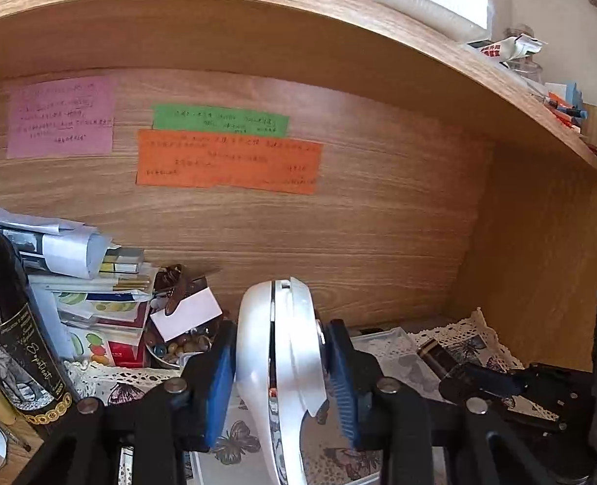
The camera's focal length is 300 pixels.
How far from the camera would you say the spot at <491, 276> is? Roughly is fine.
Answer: About 43cm.
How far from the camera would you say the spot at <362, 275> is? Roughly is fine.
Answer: About 44cm.
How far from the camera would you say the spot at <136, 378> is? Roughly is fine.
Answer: About 26cm.
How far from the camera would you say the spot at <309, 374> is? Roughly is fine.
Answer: About 10cm.
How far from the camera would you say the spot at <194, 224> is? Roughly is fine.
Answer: About 34cm.
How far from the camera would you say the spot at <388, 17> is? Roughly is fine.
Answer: About 9cm.
